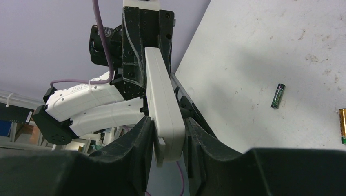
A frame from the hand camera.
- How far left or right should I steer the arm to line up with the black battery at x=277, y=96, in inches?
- 7.2 inches right
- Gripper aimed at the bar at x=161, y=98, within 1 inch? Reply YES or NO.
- YES
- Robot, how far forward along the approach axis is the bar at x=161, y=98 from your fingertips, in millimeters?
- 13 millimeters
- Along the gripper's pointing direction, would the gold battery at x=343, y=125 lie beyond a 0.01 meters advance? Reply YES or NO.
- YES
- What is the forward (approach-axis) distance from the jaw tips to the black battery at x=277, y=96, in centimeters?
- 11.1 centimeters
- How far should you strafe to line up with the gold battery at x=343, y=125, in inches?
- 8.3 inches right
